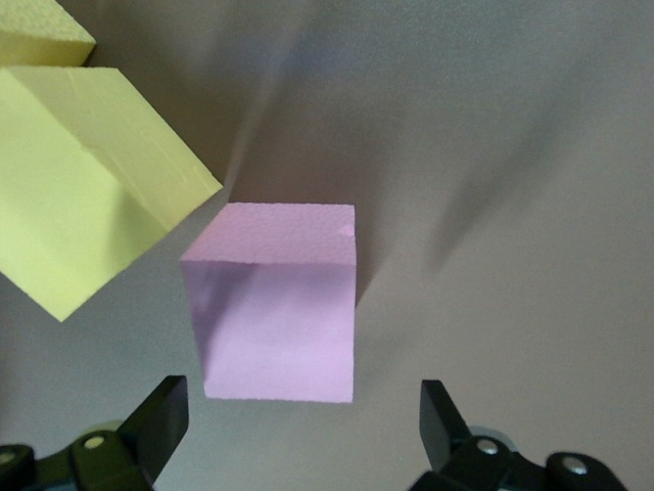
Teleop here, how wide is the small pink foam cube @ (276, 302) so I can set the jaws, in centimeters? Probably around 5.7 centimeters.
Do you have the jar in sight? no
